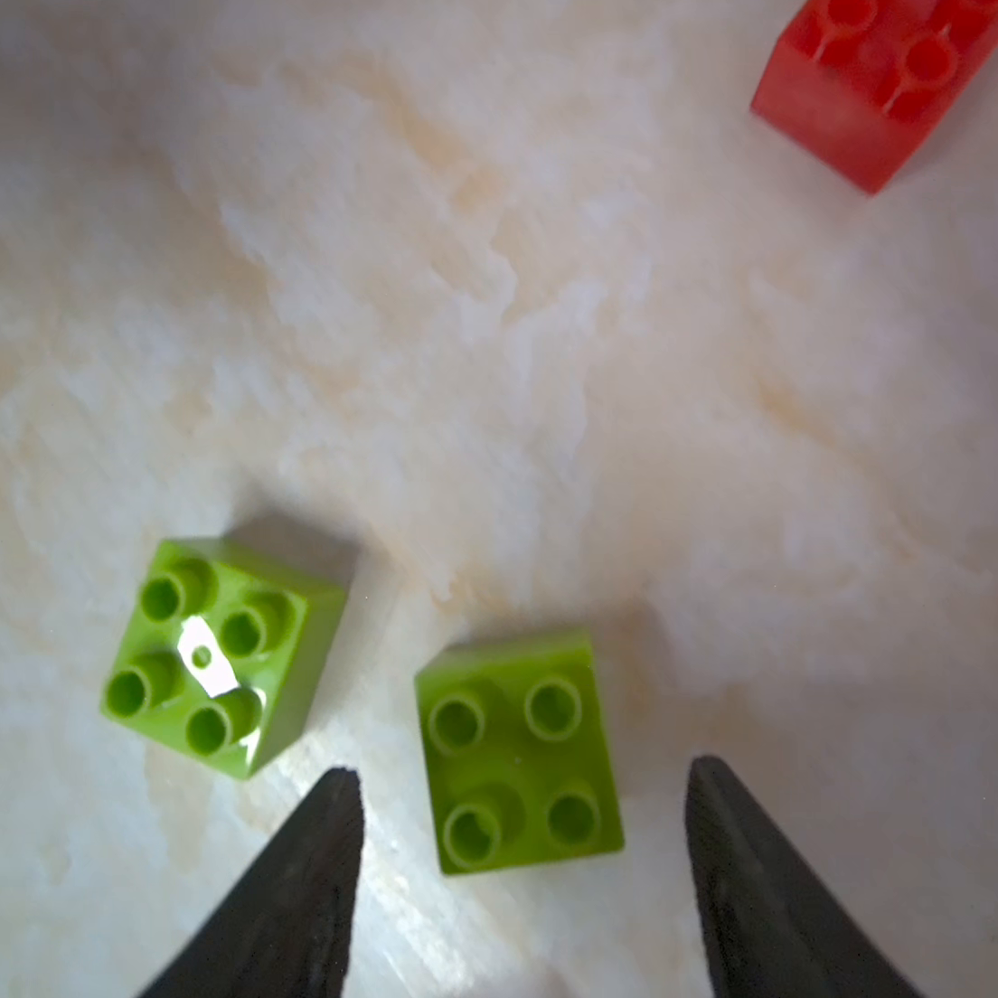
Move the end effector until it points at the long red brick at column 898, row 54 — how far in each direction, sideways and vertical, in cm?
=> right 6.6 centimeters / up 9.9 centimeters
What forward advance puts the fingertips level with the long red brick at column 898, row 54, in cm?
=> roughly 6.5 centimeters
